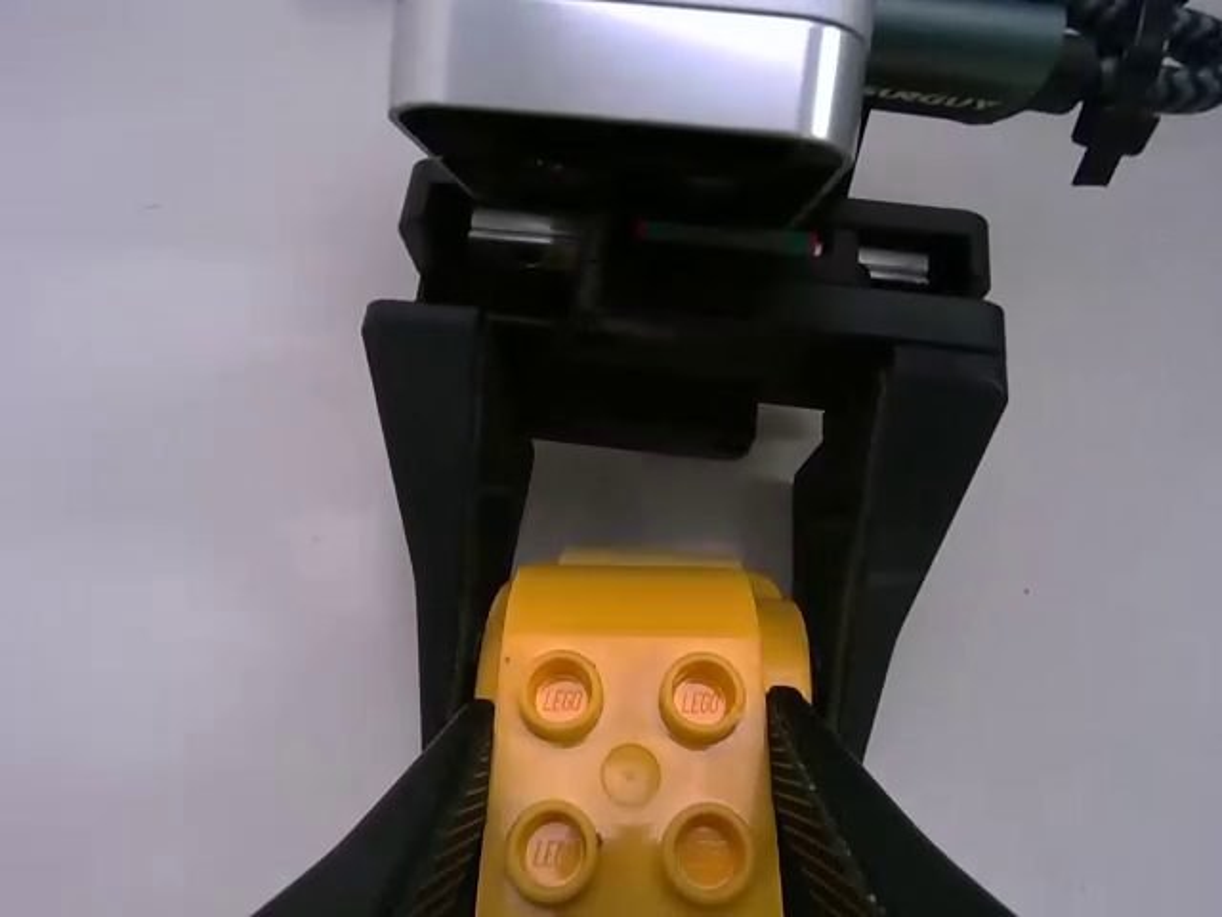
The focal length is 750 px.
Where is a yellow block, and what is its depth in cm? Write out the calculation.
Pixel: (631, 736)
Edge pixels: (493, 733), (768, 735)
Size in the image = √((768 − 493)² + (735 − 733)²) = 275 px
Actual size ≈ 3.1 cm
Distance from the camera = focal length × actual size ÷ size in the image = 750 × 3.1 ÷ 275 = 8.5 cm
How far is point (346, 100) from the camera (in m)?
0.29
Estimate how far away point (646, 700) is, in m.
0.09
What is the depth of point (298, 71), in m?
0.31
